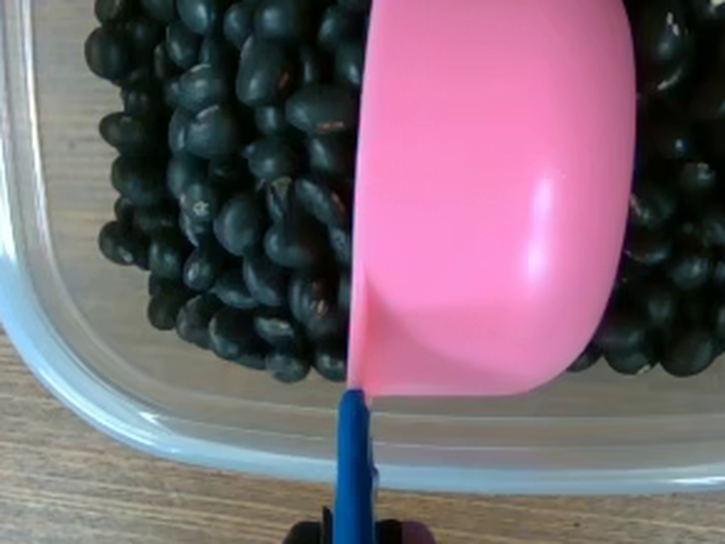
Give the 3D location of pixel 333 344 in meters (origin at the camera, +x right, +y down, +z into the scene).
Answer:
(-0.005, 0.013, 0.146)

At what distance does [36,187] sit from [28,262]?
0.01m

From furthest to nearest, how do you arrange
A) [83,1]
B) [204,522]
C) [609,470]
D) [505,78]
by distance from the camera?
[204,522], [83,1], [609,470], [505,78]

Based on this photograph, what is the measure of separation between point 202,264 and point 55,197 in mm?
81

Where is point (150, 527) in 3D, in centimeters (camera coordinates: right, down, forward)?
(-5.9, 7.2, 22.6)

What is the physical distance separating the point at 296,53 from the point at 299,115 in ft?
0.04

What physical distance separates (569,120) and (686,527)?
143 mm

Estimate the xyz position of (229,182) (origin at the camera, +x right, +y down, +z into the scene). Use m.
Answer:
(-0.023, -0.016, 0.142)

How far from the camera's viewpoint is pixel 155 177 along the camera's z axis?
148 millimetres

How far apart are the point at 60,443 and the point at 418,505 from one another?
0.328 feet

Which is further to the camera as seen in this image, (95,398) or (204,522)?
(204,522)

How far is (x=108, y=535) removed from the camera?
0.748ft

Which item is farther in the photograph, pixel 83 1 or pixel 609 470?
pixel 83 1

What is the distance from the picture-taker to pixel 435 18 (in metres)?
0.11

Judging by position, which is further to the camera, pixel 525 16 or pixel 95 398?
pixel 95 398

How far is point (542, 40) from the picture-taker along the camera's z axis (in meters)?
0.11

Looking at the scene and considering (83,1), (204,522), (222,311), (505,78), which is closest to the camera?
(505,78)

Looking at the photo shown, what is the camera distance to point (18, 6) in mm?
130

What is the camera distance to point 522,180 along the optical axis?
0.352 ft

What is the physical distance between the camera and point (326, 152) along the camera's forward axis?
0.13 m

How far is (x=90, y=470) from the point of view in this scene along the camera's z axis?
0.735 feet

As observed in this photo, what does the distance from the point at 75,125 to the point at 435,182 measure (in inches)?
5.04

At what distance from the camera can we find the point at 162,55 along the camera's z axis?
0.482 feet
